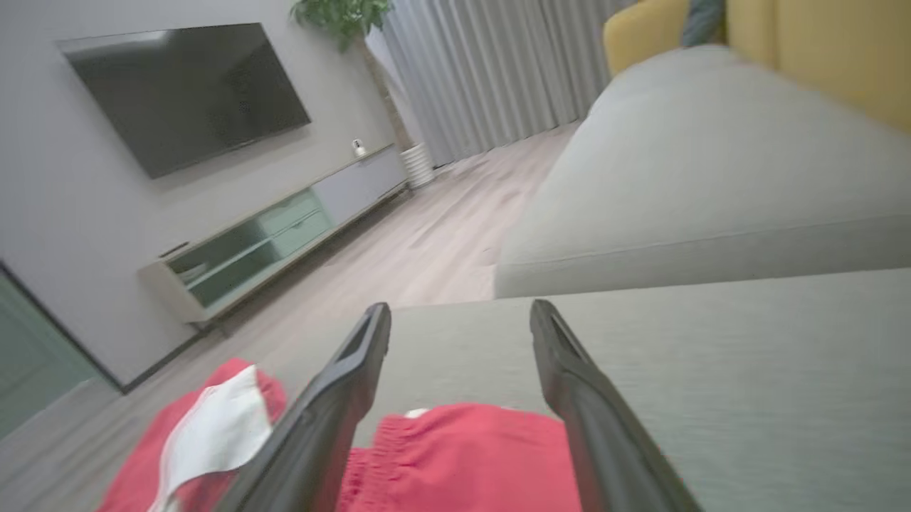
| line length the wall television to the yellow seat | 273.8cm. |
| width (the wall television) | 73.8cm. |
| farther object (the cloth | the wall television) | The wall television. |
